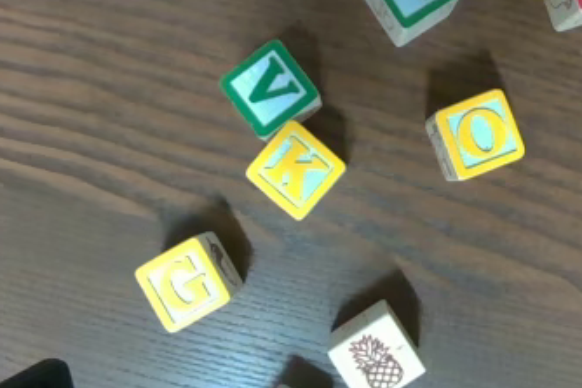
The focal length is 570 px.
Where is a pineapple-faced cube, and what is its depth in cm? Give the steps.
Pixel: (375, 357)
Endpoints: (341, 376), (407, 334)
Span in the image = √((407 − 341)² + (376 − 334)²) = 78 px
Actual span ≈ 3.2 cm
Distance = focal length × actual span ÷ span in the image = 570 × 3.2 ÷ 78 = 23.4 cm
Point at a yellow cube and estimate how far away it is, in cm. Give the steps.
Pixel: (297, 167)
Endpoints: (266, 144), (324, 195)
Span in the image = √((324 − 266)² + (195 − 144)²) = 77 px
Actual span ≈ 3.1 cm
Distance = focal length × actual span ÷ span in the image = 570 × 3.1 ÷ 77 = 22.9 cm
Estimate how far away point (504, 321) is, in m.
0.258
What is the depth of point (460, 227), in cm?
25.8
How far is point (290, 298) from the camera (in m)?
0.259
